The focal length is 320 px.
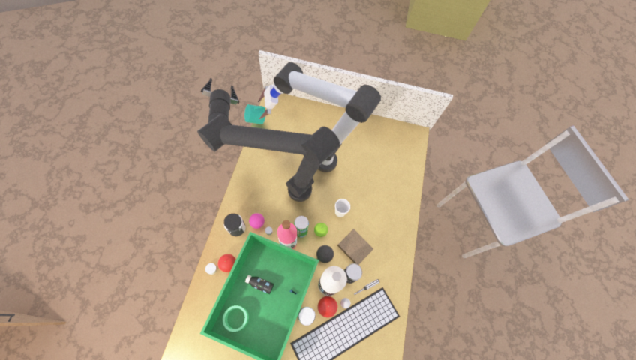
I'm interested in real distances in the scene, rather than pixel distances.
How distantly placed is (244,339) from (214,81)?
207.8 cm

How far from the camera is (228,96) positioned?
117.6 centimetres

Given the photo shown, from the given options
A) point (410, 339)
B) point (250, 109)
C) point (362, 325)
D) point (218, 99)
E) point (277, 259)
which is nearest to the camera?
point (218, 99)

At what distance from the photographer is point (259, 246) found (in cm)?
138.6

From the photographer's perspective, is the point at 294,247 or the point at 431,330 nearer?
the point at 294,247

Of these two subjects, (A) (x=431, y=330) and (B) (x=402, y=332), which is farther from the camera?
(A) (x=431, y=330)

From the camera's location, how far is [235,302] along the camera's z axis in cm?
129.1

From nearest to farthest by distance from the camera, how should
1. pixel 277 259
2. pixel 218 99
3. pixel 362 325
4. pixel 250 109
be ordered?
pixel 218 99, pixel 362 325, pixel 277 259, pixel 250 109

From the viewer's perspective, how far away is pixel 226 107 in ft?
3.71

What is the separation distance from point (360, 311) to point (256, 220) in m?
0.56

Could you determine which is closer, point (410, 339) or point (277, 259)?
point (277, 259)

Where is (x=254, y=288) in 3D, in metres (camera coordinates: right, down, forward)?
(-0.261, 0.446, 1.317)

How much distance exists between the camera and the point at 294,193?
4.643 ft

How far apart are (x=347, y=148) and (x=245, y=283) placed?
788 mm

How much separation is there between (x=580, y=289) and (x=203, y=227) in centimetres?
255.6

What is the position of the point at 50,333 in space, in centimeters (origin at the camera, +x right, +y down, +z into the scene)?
(-155.3, 89.1, 185.8)

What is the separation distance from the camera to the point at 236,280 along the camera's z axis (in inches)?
52.14

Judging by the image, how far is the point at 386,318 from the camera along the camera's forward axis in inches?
50.74

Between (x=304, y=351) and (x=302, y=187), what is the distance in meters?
0.64

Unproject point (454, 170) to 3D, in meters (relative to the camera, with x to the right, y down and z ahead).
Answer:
(1.038, -0.071, 2.440)

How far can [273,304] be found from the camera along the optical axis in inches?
51.04

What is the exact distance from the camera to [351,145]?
161.4 cm

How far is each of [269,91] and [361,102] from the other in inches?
20.67
